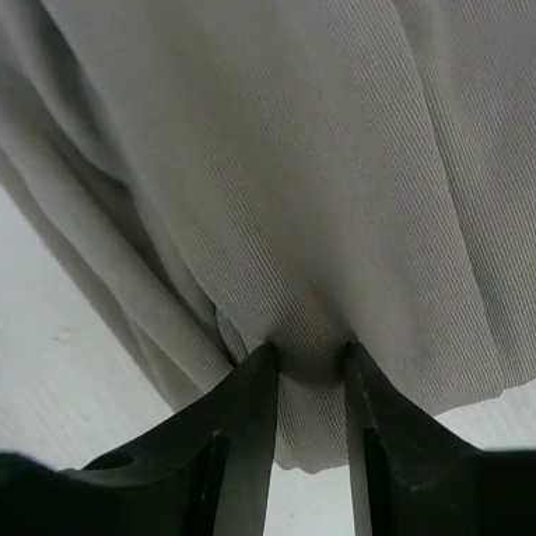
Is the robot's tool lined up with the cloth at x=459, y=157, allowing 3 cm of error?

no

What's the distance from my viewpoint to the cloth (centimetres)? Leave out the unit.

14.6

